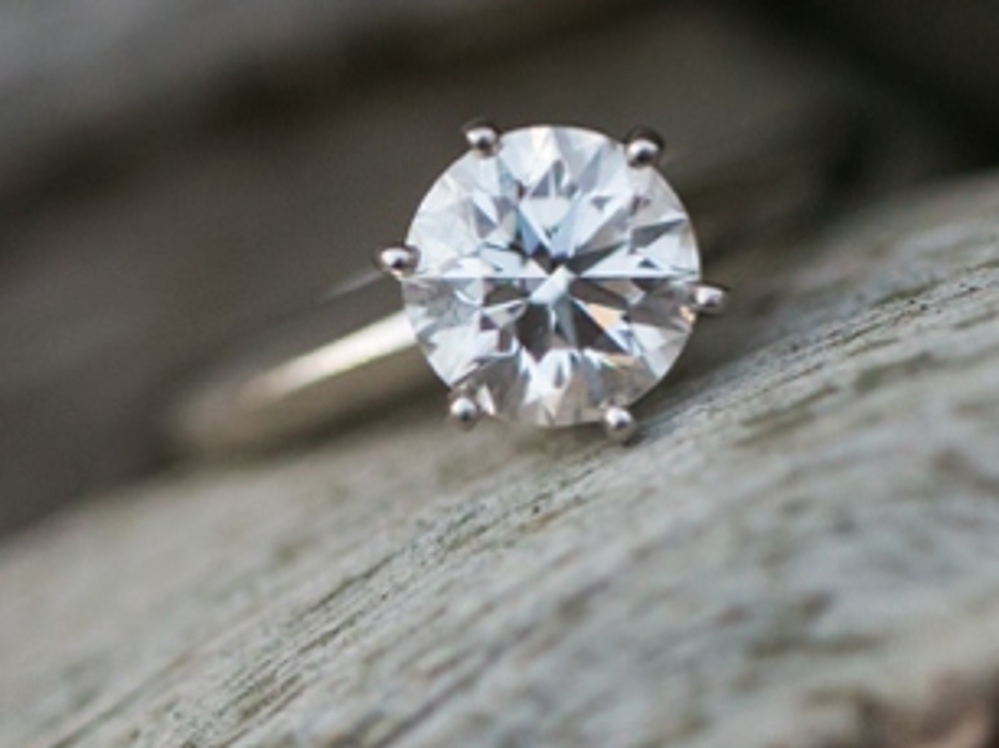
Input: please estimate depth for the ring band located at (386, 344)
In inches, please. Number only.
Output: 3.0
